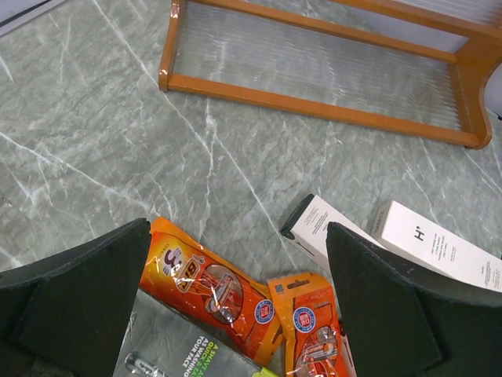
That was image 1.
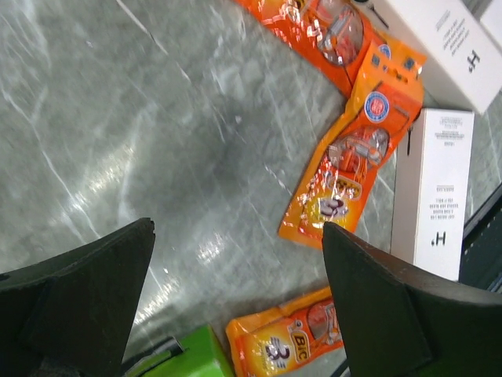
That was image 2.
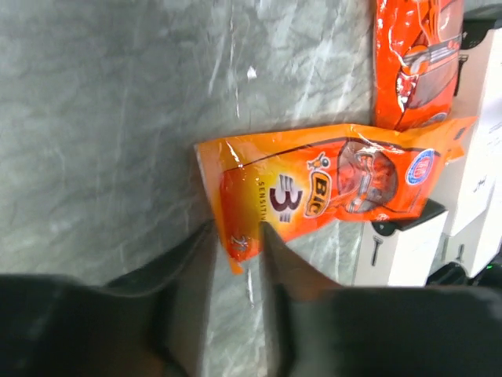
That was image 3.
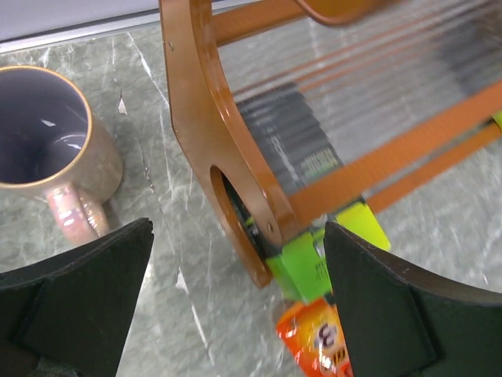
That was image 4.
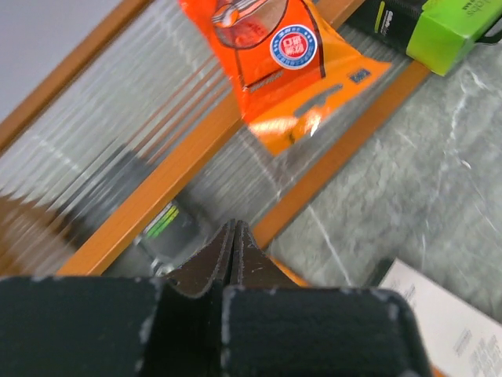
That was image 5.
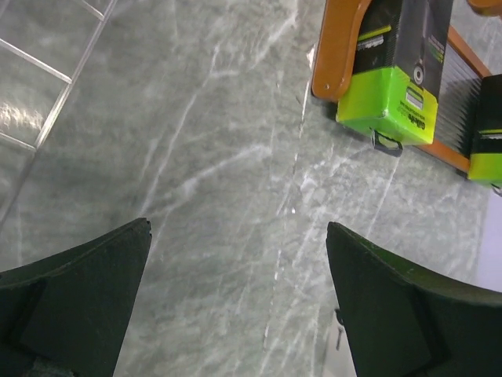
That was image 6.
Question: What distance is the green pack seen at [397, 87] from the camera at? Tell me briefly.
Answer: Roughly 27.6 cm from the viewpoint.

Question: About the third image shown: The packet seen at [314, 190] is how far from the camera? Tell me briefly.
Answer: 16.6 cm, roughly.

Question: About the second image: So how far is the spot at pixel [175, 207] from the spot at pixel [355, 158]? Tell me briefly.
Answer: ~16.4 cm

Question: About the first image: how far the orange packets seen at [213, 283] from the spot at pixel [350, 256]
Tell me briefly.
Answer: Close to 22.2 cm.

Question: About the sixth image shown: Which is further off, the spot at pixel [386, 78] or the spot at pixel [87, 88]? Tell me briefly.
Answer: I'd go with the spot at pixel [386, 78].

